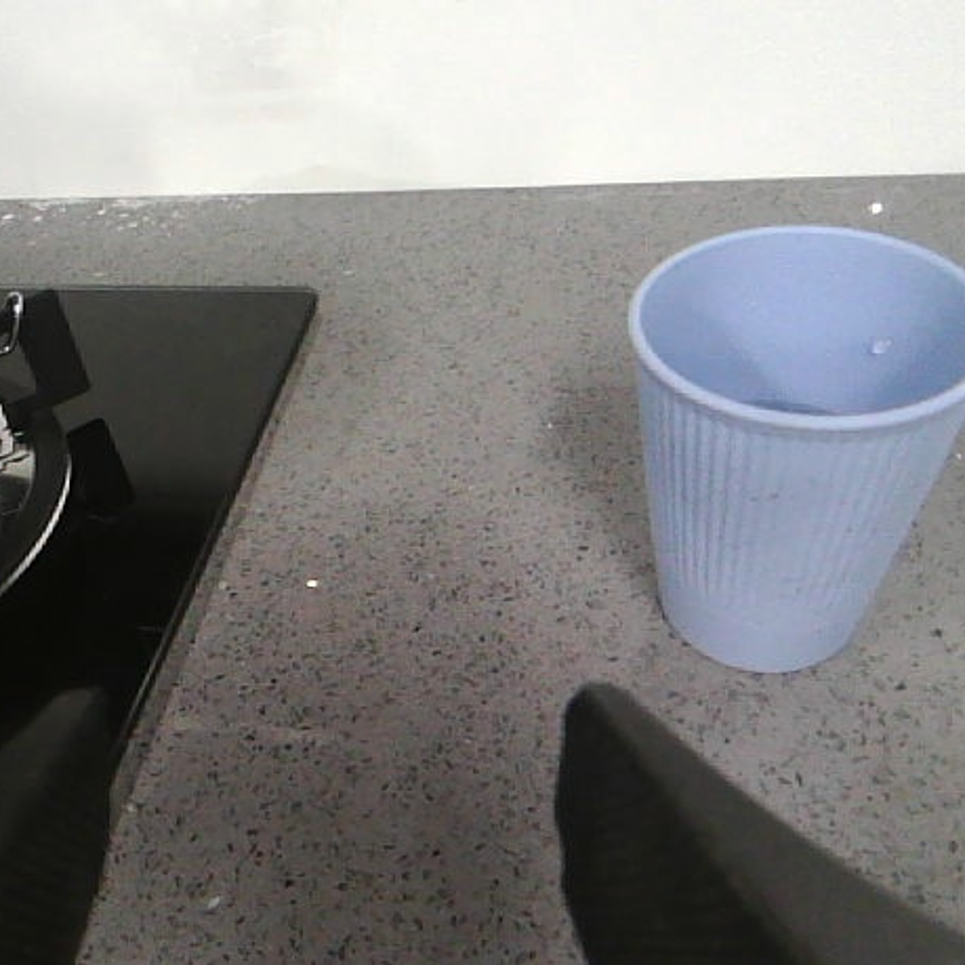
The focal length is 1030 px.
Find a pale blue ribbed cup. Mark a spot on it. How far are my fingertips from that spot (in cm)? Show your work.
Where the fingertips would meet: pixel (352, 762), depth ≈ 11.7 cm
Pale blue ribbed cup: pixel (816, 362), depth ≈ 28.7 cm
Ahead = object depth − fingertip depth = 28.7 − 11.7 = 17.0 cm
Right of the fingertips ≈ 13.0 cm
Down from the fingertips ≈ -6.5 cm
Distance = √(ahead² + right² + down²) = √(17.0² + 13.0² + (-6.5)²) = 22.4 cm
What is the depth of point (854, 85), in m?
0.471
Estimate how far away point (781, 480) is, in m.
0.234
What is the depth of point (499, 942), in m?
0.257
